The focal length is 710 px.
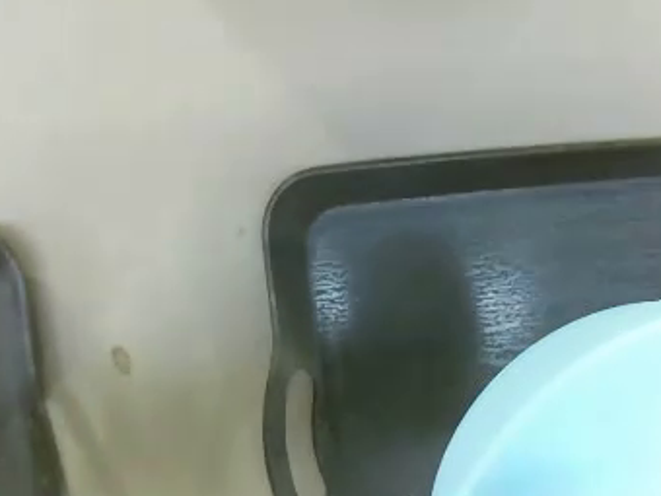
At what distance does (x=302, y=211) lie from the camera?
1.188ft

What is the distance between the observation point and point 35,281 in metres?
0.36

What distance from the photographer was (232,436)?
0.37m

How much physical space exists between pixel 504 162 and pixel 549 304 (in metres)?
0.08

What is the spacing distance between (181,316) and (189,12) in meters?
0.16

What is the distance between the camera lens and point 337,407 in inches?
14.54

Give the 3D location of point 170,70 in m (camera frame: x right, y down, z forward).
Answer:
(-0.087, -0.094, 0.364)

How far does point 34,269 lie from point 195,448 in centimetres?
13.1

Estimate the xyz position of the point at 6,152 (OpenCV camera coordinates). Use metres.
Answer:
(-0.177, -0.053, 0.357)

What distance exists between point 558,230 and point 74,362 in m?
0.28

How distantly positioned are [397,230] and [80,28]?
0.677 feet

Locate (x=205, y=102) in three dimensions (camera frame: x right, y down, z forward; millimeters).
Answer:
(-67, -77, 366)

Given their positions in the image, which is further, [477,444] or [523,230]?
[523,230]

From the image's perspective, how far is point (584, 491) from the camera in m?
0.16

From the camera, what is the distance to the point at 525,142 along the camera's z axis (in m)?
0.38

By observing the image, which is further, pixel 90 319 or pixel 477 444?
pixel 90 319

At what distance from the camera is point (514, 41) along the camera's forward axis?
37.7 cm

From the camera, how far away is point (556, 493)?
0.16 m

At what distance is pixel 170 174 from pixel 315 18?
4.48 inches

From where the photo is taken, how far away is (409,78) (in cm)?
37.4
